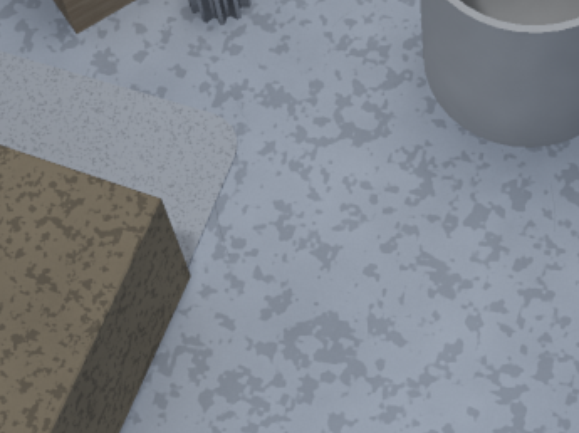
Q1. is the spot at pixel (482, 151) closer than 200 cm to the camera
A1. yes

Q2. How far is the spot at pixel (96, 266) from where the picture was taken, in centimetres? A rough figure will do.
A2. 62

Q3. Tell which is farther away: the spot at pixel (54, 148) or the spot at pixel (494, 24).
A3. spot at pixel (54, 148)

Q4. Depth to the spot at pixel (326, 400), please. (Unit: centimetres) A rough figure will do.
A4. 68

